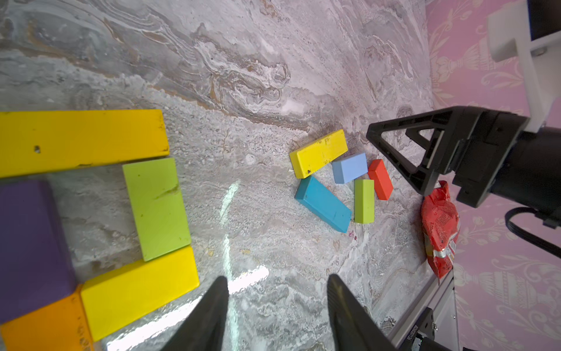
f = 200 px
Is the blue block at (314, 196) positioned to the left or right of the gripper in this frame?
right

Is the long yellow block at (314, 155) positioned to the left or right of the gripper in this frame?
right

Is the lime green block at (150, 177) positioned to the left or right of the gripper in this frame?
left

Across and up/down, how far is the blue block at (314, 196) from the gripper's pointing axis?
right: 1.6 inches, then down: 1.4 inches

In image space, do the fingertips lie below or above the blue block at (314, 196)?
below

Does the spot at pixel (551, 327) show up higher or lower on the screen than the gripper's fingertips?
lower

